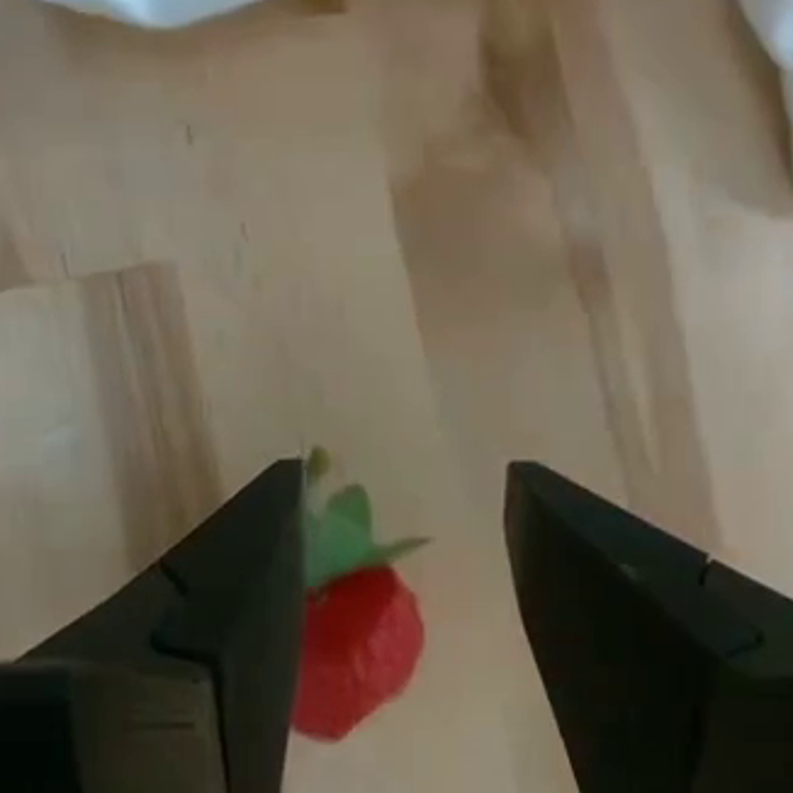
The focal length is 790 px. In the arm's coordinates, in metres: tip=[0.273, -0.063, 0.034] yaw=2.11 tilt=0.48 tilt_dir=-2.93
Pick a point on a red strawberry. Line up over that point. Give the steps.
Red strawberry: pixel (356, 640)
Spot straight below the gripper: (366, 476)
Gap right in the picture ≈ -0.004 m
Gap up in the picture ≈ -0.029 m
Picture right, in the arm's axes = (cos(yaw), sin(yaw)) = (cos(2.11), sin(2.11)) = (-0.513, 0.858)
Picture up, in the arm's axes = (-sin(yaw), cos(yaw)) = (-0.858, -0.513)
Move = gap right × picture right + gap up × picture up = -0.004 × (-0.513, 0.858) + (-0.029) × (-0.858, -0.513) = (0.027, 0.011) m
Target = tip + move = (0.273, -0.063) + (0.027, 0.011) = (0.300, -0.052) m
Length of the move = √(0.027² + 0.011²) = 0.029 m
Lined up already (within 0.02 m)? 0.029 ≥ 0.02, so no
